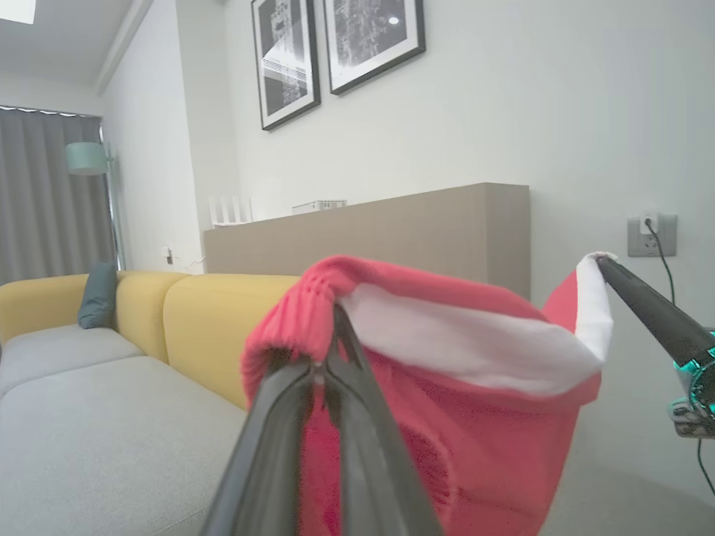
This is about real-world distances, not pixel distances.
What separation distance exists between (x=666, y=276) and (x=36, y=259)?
13.041 feet

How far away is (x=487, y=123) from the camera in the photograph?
3.654 ft

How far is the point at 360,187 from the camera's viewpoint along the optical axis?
1.46m

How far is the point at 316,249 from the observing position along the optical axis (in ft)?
4.15

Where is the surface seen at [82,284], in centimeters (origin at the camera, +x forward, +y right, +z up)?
(228.0, -188.8, -10.6)

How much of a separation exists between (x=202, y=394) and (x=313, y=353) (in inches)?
44.55

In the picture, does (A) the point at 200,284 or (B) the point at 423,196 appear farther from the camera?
(A) the point at 200,284

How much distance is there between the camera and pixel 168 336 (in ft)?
4.93

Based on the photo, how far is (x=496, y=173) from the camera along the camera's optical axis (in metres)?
1.11

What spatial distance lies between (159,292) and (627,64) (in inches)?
70.94

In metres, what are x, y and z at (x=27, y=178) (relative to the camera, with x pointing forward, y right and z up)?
(2.783, -2.815, 0.783)

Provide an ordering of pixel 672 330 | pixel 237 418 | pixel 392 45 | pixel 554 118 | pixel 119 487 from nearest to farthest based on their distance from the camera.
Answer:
pixel 672 330 < pixel 119 487 < pixel 237 418 < pixel 554 118 < pixel 392 45

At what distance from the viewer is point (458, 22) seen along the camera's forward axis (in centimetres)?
115.0

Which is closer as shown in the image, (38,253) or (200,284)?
(200,284)

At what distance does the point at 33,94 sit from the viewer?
2.79m

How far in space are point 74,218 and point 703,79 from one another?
3969mm

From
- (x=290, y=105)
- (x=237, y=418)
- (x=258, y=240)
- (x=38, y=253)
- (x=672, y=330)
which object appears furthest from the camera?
(x=38, y=253)

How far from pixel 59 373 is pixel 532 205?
1725 mm

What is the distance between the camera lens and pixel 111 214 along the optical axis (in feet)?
10.61

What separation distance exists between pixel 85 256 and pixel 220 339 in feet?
9.42

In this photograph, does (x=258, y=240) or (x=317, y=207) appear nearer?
(x=317, y=207)

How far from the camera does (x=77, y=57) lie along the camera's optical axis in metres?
2.71

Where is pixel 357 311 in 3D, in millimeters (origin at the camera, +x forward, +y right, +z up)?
(108, 0, -13)
